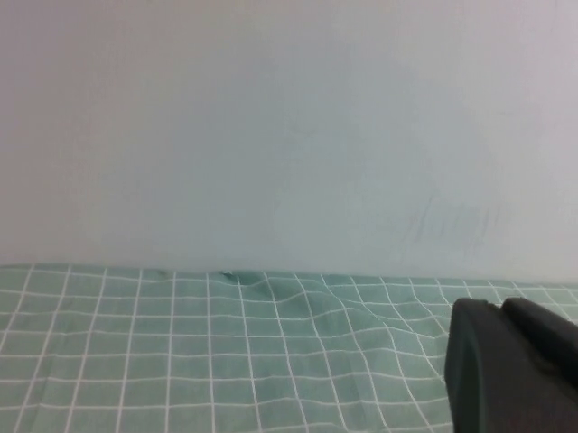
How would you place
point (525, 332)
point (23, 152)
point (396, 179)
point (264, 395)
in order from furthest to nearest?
point (396, 179) → point (23, 152) → point (264, 395) → point (525, 332)

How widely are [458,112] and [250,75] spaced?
0.28 m

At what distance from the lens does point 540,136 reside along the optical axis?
2.501ft

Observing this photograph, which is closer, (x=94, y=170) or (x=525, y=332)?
(x=525, y=332)

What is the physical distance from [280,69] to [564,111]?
0.40 m

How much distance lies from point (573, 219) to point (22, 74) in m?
0.79

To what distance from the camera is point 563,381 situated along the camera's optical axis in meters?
0.08

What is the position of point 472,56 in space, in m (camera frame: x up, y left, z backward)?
(0.209, -0.236, -0.687)

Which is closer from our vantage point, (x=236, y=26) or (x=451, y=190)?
(x=236, y=26)

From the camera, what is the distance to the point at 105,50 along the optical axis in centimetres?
62.6

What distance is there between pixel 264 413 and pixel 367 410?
0.372 feet

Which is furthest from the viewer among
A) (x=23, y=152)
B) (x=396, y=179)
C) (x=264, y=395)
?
(x=396, y=179)

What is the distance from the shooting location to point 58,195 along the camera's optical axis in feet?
2.34

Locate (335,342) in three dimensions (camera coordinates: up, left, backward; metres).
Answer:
(-0.151, -0.067, -0.697)

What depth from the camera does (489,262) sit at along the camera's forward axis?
87.0 centimetres

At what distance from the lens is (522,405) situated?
7.6cm

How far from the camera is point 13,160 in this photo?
2.239 feet

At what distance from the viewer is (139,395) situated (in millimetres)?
585

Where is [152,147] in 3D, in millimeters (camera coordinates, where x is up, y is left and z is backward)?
(97, 165, -694)

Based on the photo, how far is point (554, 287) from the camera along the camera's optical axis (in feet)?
2.90

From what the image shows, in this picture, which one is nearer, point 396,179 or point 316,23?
point 316,23

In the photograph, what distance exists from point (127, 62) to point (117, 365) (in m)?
0.35

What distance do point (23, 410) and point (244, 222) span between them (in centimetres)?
35.5
